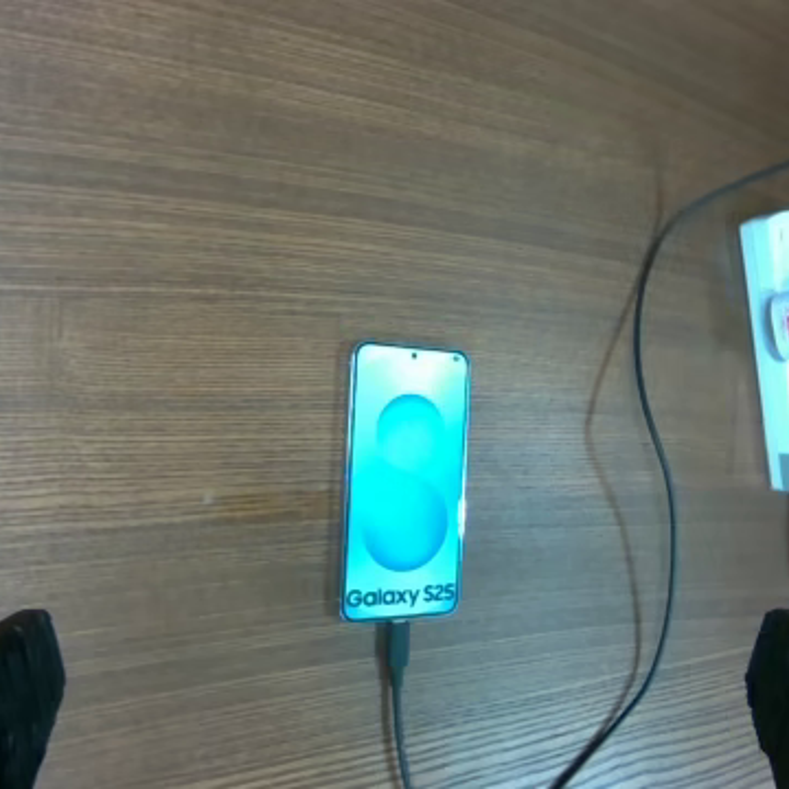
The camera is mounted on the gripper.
Input: Compute the real length of the phone at pixel (406, 404).
Output: Roughly 14.4 cm.
